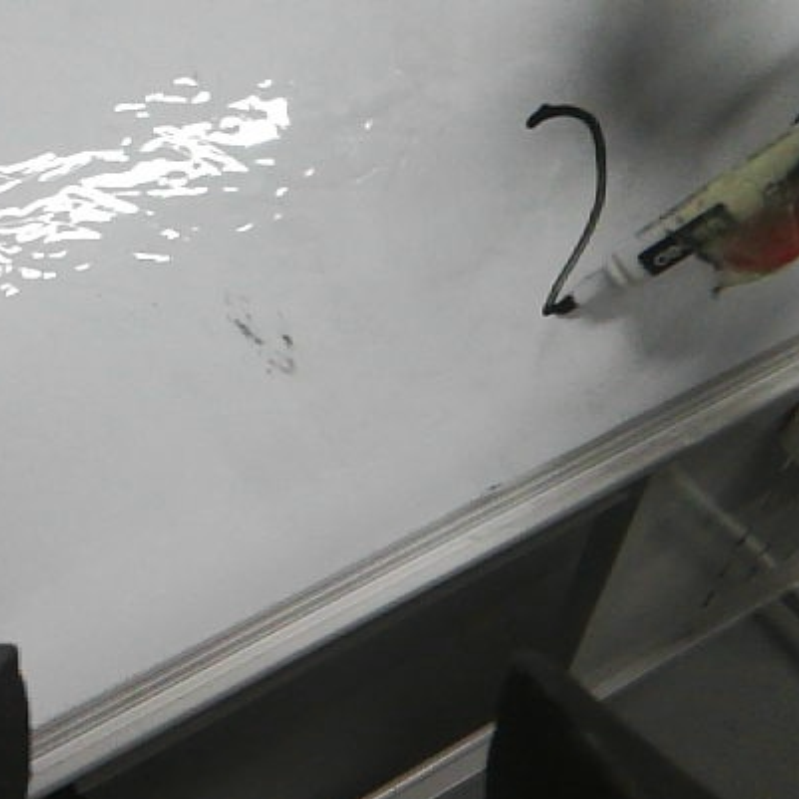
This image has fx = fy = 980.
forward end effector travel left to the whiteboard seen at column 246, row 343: 17.9 cm
